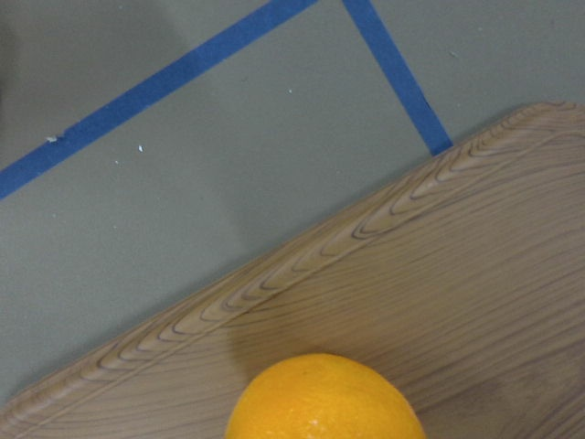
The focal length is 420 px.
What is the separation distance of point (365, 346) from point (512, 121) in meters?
0.109

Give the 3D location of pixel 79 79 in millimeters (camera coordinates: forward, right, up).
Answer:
(173, -87, 58)

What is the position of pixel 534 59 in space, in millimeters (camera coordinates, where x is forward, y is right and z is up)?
(178, 102, 68)

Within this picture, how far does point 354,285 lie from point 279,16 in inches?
4.49

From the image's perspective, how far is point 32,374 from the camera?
0.598 feet

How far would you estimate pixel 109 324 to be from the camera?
7.14 inches

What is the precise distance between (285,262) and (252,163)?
0.044m

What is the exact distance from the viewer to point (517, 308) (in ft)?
0.564

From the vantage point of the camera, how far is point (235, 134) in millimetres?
177

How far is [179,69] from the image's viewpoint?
0.572ft

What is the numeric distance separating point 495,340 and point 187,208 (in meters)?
0.138

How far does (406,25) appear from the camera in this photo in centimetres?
17.6

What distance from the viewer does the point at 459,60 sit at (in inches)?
6.98

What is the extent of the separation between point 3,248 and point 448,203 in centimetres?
18.5

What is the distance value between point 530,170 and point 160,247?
15.4 centimetres

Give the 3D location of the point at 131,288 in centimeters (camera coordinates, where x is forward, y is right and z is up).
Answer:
(18.1, -6.9, -2.9)

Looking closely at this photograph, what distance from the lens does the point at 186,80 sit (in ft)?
0.573

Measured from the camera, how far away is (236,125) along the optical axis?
0.580 ft
